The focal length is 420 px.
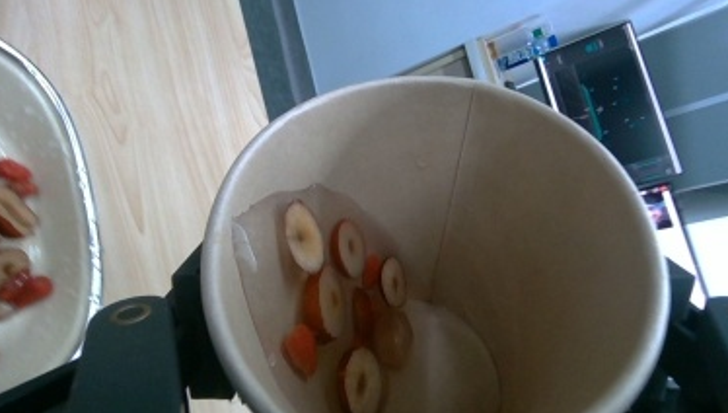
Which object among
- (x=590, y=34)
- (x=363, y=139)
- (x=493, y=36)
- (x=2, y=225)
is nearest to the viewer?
(x=363, y=139)

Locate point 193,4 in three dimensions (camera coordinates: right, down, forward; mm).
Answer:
(-179, -211, 441)

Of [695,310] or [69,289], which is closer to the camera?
[695,310]

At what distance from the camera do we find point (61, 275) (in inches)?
6.62

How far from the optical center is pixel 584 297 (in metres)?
0.084

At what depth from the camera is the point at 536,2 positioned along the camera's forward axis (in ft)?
4.201

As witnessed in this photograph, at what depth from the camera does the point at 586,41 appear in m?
1.583

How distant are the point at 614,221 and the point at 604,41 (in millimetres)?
1825

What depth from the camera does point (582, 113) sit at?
160.2 cm

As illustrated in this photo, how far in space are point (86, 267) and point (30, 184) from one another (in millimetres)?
44

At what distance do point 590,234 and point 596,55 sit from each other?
180.8cm

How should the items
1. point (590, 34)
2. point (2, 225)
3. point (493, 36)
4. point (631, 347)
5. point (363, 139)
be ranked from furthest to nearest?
1. point (590, 34)
2. point (493, 36)
3. point (2, 225)
4. point (363, 139)
5. point (631, 347)

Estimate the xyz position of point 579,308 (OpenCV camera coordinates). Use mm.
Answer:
(44, 21, 85)

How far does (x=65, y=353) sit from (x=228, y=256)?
0.124 m

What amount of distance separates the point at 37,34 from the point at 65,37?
1.9 centimetres

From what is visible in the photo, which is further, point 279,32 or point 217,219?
point 279,32

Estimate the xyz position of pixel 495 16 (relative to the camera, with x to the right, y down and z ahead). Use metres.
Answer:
(0.424, -0.613, 1.339)

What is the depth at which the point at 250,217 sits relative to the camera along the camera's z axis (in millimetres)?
81

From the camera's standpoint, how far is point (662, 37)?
1722 millimetres

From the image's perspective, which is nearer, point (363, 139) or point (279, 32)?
point (363, 139)

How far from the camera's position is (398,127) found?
105mm

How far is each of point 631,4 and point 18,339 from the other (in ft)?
5.900

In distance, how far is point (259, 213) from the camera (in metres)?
0.084
